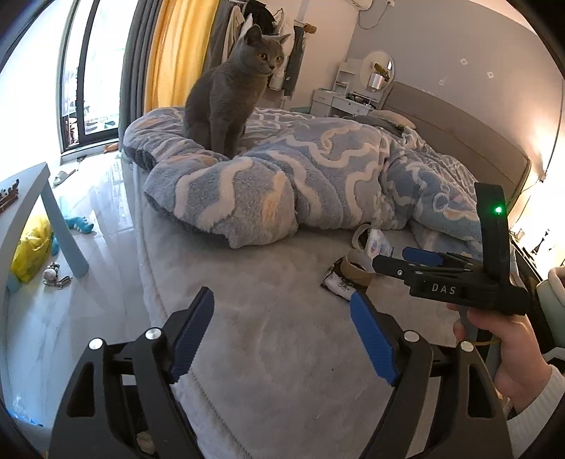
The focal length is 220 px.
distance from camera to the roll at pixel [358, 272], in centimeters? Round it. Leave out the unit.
26
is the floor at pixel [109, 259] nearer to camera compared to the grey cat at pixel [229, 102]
nope
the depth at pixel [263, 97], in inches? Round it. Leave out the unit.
72
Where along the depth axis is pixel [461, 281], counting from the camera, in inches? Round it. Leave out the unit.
5
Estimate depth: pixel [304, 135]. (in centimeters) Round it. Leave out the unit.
39
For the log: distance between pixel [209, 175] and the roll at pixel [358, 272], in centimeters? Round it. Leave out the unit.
21
